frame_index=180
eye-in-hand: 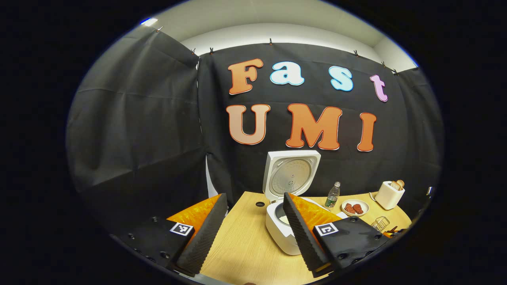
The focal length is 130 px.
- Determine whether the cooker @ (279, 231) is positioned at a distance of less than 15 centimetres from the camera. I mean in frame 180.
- no
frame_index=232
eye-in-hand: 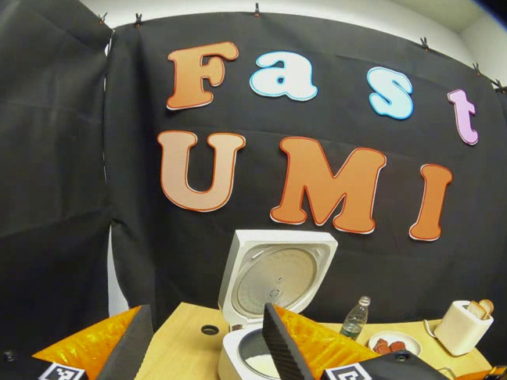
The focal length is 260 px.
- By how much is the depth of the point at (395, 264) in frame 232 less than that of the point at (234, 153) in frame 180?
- 20.8 centimetres
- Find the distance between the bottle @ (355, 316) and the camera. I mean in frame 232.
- around 55.4 centimetres
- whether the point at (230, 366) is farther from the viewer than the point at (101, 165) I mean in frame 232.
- no
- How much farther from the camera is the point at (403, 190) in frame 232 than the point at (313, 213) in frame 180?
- 69.1 centimetres
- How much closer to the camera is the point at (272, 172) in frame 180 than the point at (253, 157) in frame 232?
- 38.0 centimetres
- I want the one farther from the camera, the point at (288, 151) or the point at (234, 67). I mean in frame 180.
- the point at (234, 67)
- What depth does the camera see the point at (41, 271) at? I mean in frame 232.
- around 51.4 centimetres
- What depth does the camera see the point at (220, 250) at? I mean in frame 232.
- around 87.7 centimetres
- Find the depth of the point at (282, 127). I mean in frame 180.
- around 79.8 centimetres
